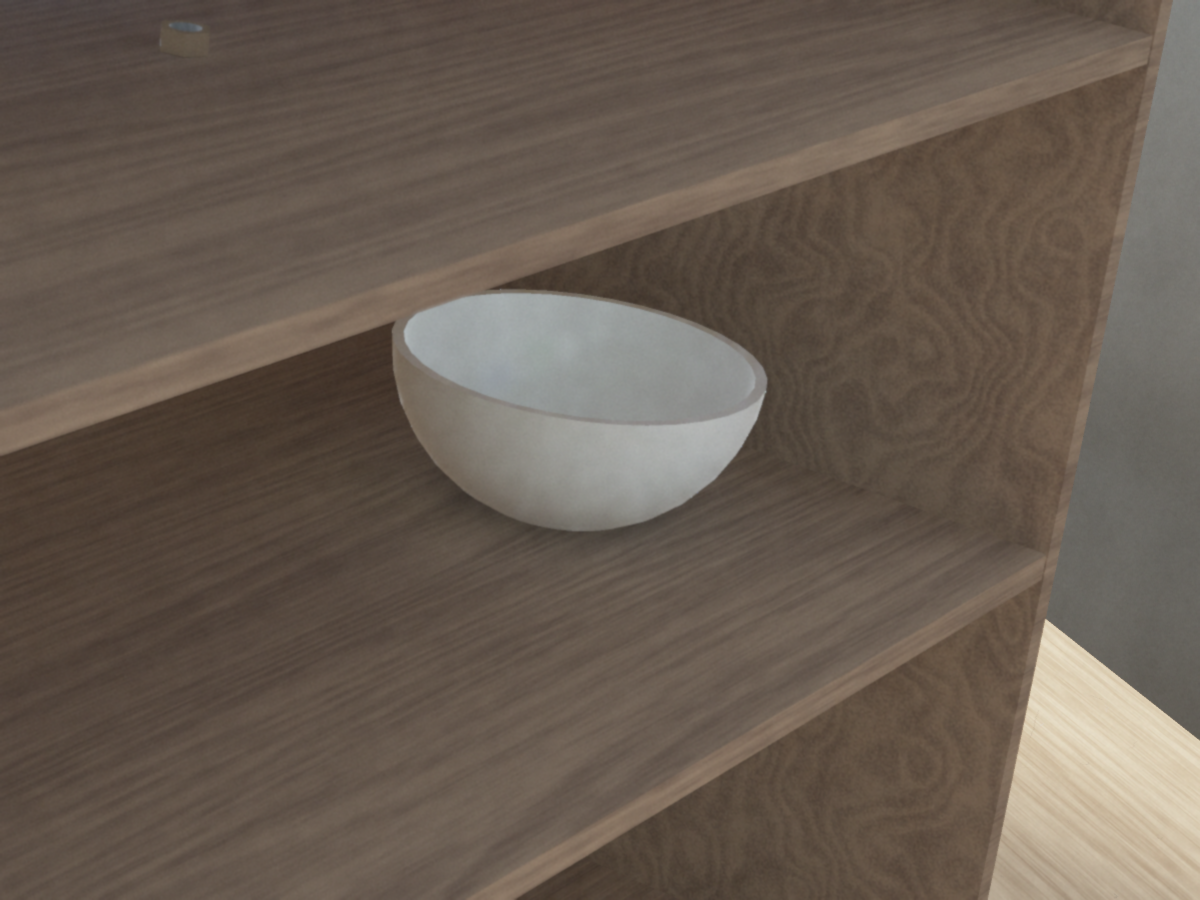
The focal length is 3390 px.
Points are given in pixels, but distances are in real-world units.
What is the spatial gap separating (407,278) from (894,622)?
0.903 feet

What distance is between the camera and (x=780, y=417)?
0.91 m

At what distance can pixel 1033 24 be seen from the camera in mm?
817

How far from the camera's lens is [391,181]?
0.62 meters

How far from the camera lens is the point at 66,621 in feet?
2.47

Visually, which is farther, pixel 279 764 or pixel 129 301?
pixel 279 764

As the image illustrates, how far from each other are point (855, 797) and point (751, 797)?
1.31 inches

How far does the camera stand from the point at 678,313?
91.8 centimetres

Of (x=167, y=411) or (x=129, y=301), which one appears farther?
(x=167, y=411)

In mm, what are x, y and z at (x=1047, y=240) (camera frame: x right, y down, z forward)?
(113, -53, 853)

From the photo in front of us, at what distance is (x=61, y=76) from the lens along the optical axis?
65.8 centimetres

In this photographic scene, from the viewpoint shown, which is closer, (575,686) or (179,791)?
(179,791)

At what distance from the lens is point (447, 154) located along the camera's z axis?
0.65 metres

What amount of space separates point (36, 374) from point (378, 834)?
199 mm

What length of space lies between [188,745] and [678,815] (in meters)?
0.28

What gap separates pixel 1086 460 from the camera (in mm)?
1413

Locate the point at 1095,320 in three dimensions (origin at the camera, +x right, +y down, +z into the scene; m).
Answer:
(0.124, -0.032, 0.851)

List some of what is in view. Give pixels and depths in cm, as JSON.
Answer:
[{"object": "bowl", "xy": [580, 379], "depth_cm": 89.1}]
